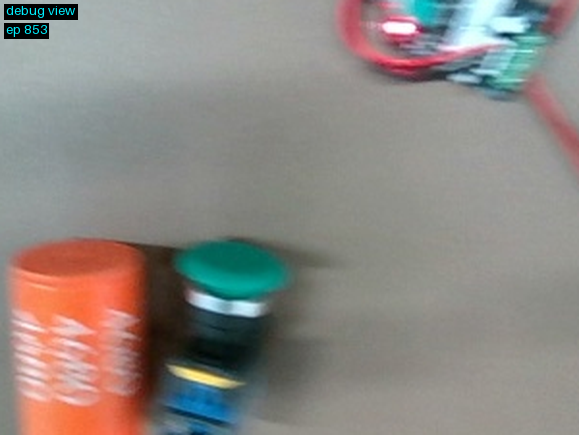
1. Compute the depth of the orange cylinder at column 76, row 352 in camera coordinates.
10.9 inches
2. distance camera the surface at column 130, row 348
11.4 inches
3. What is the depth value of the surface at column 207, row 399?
11.1 inches
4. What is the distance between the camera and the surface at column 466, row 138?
10.6 inches
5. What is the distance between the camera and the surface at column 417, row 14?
10.0 inches
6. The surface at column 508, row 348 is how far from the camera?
11.3 inches
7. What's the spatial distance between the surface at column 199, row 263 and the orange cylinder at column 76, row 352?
2.2 inches
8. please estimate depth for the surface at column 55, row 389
11.1 inches
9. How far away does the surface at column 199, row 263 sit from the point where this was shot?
10.9 inches
